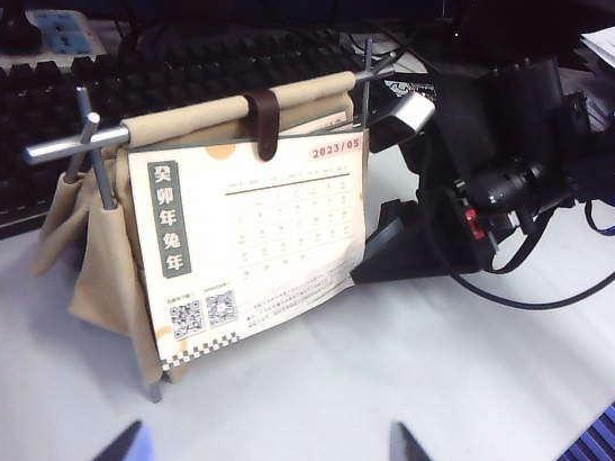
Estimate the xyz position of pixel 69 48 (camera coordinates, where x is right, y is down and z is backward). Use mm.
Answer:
(-209, -160, -453)

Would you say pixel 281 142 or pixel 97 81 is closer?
pixel 281 142

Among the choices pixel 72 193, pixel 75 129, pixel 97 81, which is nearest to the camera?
pixel 72 193

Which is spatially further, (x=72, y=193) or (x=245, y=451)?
(x=245, y=451)

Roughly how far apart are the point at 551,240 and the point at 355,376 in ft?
0.981

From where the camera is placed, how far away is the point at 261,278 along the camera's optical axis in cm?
29.5

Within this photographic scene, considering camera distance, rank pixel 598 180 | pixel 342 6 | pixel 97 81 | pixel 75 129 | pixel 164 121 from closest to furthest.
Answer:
pixel 164 121 → pixel 598 180 → pixel 75 129 → pixel 97 81 → pixel 342 6

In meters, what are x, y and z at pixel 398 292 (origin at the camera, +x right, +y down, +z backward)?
(0.075, 0.051, -0.418)

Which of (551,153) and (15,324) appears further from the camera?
(551,153)

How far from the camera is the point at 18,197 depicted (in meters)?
0.346

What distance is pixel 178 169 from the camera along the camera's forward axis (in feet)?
0.789

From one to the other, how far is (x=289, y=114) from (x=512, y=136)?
181mm

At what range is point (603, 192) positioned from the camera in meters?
0.341

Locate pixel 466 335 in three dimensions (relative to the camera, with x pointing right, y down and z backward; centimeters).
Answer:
(12.7, 8.4, -40.7)

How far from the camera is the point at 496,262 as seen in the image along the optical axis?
480mm

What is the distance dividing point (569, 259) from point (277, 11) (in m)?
0.425

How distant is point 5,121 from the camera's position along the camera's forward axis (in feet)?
1.218

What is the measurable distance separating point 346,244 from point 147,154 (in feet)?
0.505

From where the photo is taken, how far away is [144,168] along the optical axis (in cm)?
22.9

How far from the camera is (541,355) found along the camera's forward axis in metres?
0.416

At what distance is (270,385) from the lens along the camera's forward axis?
331 millimetres

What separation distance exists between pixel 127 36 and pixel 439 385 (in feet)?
1.434

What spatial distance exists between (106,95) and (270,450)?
30.3cm
